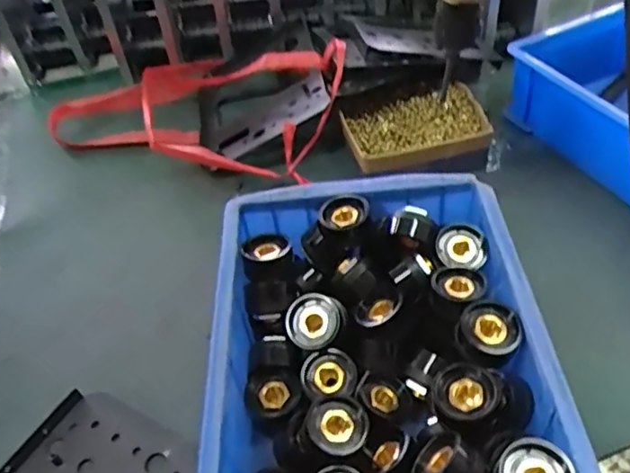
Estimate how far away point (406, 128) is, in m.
0.573
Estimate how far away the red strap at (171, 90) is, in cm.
63.6
